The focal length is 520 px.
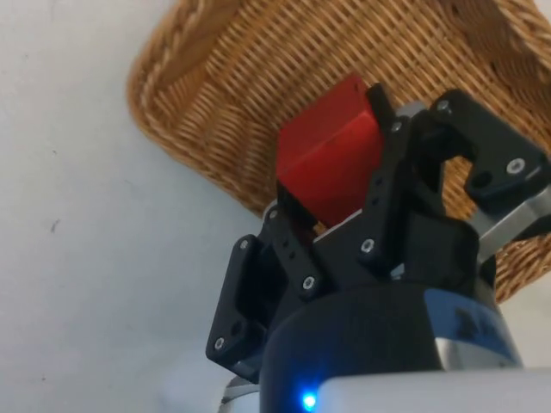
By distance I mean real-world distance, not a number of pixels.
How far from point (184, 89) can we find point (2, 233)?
22.1 centimetres

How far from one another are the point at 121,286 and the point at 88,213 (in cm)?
8.2

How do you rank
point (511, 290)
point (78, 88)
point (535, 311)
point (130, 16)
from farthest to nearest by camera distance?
1. point (535, 311)
2. point (511, 290)
3. point (78, 88)
4. point (130, 16)

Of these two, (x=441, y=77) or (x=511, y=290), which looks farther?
(x=511, y=290)

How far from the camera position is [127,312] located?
0.484 m

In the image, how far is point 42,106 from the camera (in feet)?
1.177

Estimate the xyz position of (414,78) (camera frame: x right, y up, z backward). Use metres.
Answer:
(0.088, 0.087, -0.336)

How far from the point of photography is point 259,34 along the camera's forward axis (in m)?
0.319

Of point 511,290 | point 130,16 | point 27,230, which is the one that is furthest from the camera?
point 27,230

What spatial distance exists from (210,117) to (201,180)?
75 mm

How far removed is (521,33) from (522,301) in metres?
0.271

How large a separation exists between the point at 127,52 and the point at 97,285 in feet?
0.714

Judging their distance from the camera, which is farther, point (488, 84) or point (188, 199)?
point (188, 199)

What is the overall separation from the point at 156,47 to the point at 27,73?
0.420 feet

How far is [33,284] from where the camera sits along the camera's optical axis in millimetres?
462

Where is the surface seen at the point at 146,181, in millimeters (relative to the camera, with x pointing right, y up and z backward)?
(-98, 26, -396)

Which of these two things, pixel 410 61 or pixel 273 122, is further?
pixel 273 122

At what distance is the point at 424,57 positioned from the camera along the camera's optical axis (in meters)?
0.328

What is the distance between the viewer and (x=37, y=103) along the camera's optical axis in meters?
0.358

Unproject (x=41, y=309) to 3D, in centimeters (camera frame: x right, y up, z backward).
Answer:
(-21.5, -8.5, -48.1)

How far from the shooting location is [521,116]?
1.161ft

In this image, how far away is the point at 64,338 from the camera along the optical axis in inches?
19.93

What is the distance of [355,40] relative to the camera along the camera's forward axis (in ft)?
1.051
